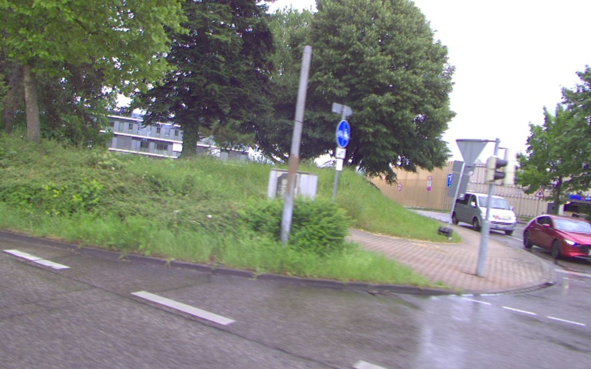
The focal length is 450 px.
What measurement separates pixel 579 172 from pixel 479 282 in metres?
39.4

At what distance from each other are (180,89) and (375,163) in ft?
43.7

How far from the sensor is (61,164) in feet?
33.7

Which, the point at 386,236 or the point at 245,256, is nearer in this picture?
the point at 245,256

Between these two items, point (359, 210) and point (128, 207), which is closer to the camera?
point (128, 207)

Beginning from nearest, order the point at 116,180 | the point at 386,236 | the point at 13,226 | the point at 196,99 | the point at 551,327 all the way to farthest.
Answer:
1. the point at 551,327
2. the point at 13,226
3. the point at 116,180
4. the point at 386,236
5. the point at 196,99

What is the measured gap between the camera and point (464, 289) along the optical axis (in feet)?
30.9

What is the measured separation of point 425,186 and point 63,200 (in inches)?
2358

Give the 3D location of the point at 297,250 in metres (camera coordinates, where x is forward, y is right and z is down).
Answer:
(8.71, 0.01, 1.23)

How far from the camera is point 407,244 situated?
14077 millimetres

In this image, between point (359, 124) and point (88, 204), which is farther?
point (359, 124)

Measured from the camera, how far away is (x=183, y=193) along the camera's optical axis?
10.4 meters

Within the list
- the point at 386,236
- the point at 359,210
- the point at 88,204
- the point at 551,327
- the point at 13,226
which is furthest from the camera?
the point at 359,210

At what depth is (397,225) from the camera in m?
17.3

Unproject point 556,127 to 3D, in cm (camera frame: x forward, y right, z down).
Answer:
(4237, 2242, -477)

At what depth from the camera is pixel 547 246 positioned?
17999mm

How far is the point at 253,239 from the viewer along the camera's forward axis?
338 inches

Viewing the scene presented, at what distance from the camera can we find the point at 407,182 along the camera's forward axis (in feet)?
238

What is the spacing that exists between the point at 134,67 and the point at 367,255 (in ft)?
31.6

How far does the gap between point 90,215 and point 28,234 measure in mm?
1132

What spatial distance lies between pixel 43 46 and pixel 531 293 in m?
12.9

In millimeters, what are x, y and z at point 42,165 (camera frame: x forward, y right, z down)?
(10107, -5957, -442)

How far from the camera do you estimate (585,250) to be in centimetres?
1632
